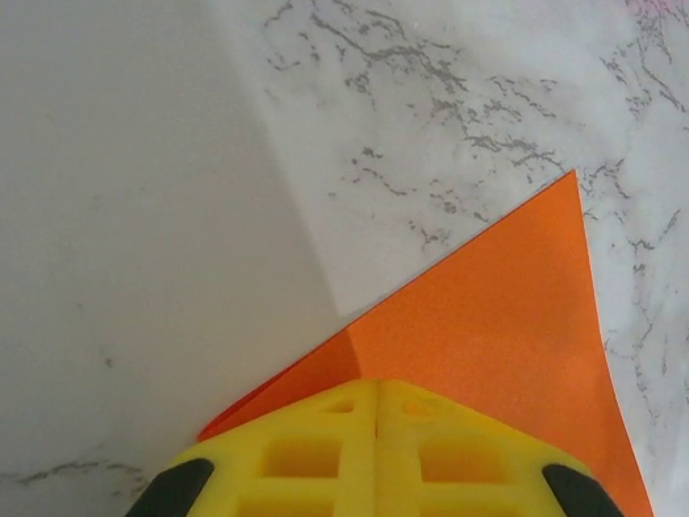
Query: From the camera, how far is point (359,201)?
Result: 8.6 cm
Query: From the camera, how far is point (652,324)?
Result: 15.3 cm
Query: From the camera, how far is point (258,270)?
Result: 7.8 cm
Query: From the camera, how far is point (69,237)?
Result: 6.3 cm
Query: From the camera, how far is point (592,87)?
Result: 11.7 cm
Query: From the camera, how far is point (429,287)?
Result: 9.8 cm
